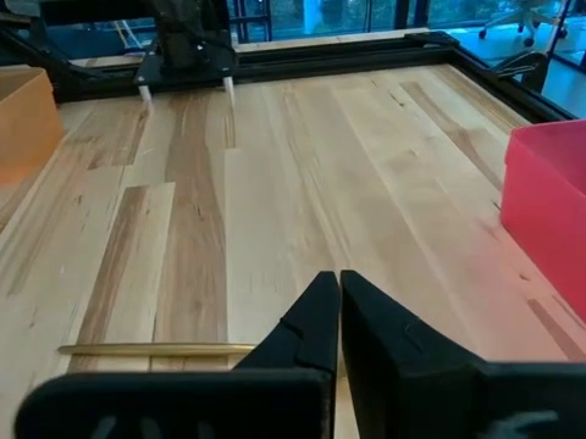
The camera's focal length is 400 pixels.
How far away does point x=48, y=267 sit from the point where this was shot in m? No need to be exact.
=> Point x=48, y=267 sits about 0.28 m away.
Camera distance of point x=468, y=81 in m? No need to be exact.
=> Maybe 0.50 m.
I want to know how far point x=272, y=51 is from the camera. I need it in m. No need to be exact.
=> Roughly 0.58 m from the viewpoint.
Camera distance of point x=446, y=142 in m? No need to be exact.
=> It's 0.39 m away.
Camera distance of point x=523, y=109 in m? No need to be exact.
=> That's 0.42 m.
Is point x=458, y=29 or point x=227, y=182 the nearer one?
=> Point x=227, y=182 is closest.
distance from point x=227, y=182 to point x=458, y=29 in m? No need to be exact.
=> It comes to 3.62 m.
